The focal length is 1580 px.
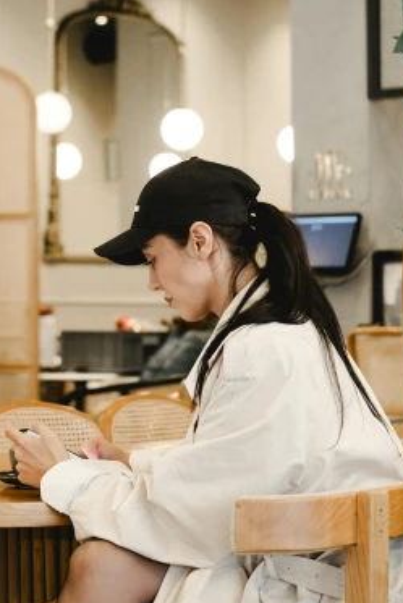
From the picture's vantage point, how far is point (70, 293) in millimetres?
10996

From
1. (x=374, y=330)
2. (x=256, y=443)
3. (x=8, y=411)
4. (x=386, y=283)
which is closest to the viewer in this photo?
(x=256, y=443)

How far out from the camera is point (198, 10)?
1190cm

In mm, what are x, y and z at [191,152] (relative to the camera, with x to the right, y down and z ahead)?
(-71, -1098, 11617)

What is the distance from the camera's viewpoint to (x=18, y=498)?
109 inches

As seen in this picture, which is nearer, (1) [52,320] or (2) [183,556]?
(2) [183,556]

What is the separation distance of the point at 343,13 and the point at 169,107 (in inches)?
186

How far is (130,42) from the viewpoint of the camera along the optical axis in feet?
37.3

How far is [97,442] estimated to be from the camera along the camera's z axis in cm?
305

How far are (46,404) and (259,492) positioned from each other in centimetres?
156

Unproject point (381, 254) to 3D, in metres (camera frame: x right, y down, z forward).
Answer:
(0.78, -0.21, 6.92)

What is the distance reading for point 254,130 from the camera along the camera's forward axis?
491 inches

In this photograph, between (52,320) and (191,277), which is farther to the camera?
(52,320)

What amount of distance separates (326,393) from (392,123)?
4.50 m

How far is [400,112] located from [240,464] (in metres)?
4.55

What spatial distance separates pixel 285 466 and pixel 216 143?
963 cm

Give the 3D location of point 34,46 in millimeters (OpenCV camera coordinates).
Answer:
(-1132, -1738, 10622)

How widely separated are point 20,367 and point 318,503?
6300 millimetres

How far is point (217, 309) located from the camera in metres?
2.87

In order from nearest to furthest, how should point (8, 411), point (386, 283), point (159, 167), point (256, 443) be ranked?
point (256, 443)
point (8, 411)
point (386, 283)
point (159, 167)

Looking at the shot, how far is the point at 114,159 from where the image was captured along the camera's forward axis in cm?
1127

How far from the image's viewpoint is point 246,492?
2.57 meters

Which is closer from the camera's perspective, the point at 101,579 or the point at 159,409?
the point at 101,579
